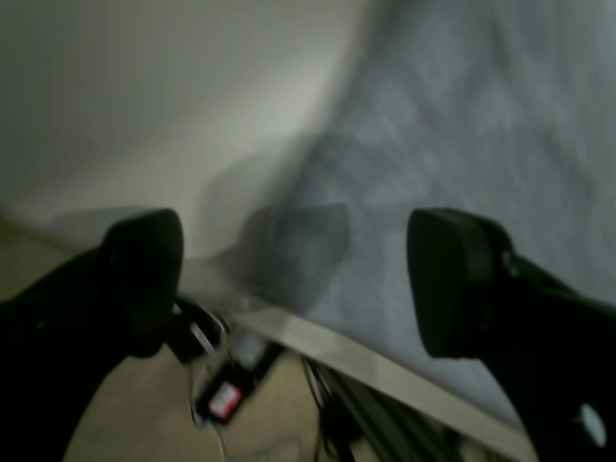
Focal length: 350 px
quick q: the shirt near (525,160) under 20 inches from the cam? (yes/no) Yes
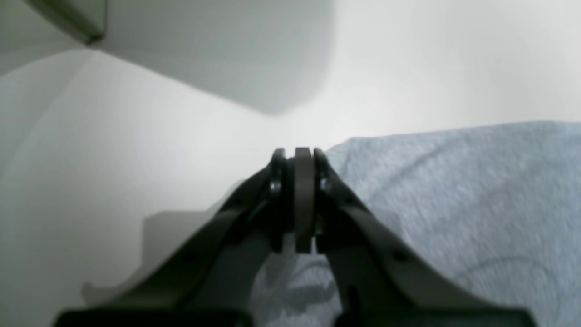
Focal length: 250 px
quick q: the T-shirt near (454,204) under 10 inches from the cam? (yes/no) Yes
